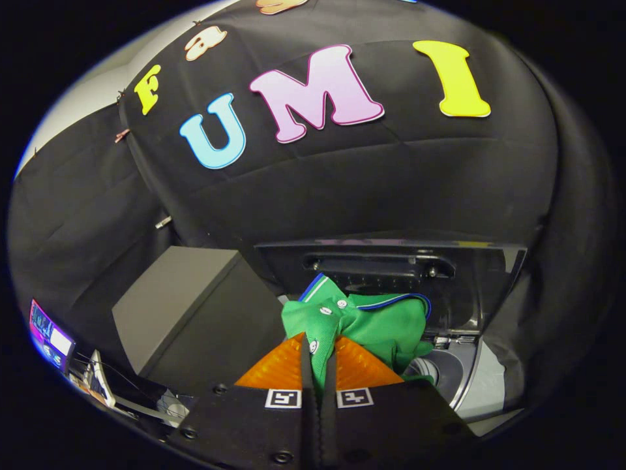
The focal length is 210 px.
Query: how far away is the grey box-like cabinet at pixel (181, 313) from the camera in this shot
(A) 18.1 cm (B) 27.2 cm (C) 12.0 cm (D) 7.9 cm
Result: (B) 27.2 cm
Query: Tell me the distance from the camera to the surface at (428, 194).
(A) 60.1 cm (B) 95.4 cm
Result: (A) 60.1 cm
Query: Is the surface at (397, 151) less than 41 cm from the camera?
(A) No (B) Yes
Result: (A) No
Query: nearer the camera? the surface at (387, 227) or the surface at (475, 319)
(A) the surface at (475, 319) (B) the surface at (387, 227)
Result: (A) the surface at (475, 319)
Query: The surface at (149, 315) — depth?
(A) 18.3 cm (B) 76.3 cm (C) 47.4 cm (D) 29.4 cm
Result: (D) 29.4 cm
